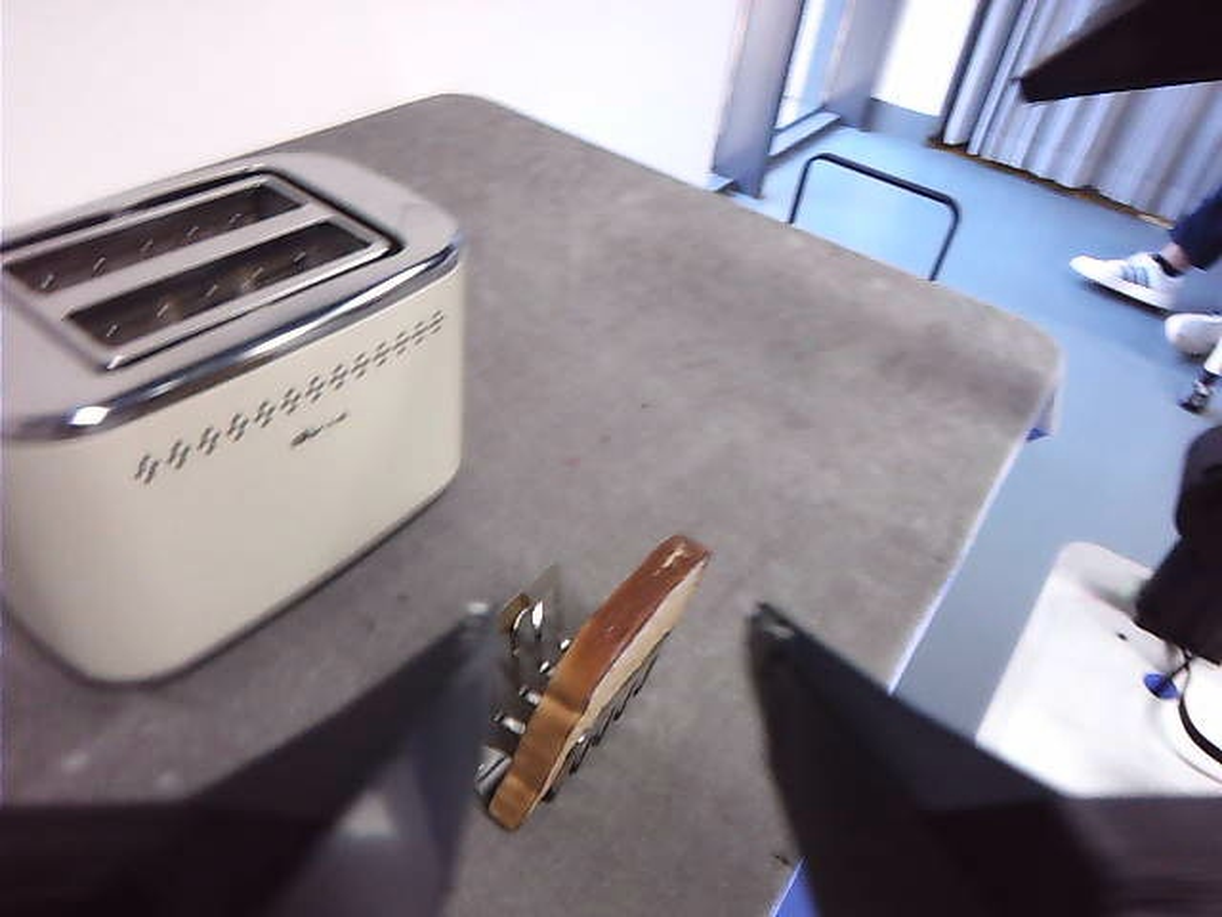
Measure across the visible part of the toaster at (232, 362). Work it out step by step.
Actual span: about 26.0 cm
Edges: (231, 159), (235, 639)
Apparent span = sqrt((235 - 231)^2 + (639 - 159)^2) = 480 px
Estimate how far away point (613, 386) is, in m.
0.679
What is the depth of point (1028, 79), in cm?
31.5
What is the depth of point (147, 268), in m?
0.395
